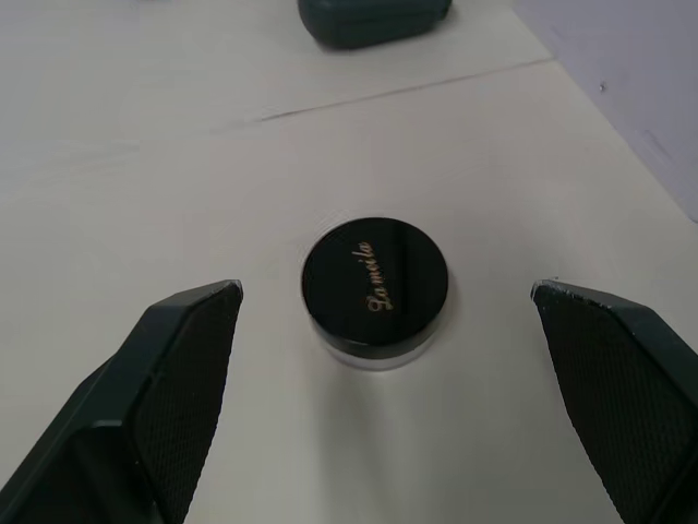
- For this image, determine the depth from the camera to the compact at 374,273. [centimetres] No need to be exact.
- 16 centimeters
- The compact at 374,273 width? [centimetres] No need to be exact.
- 5 centimeters
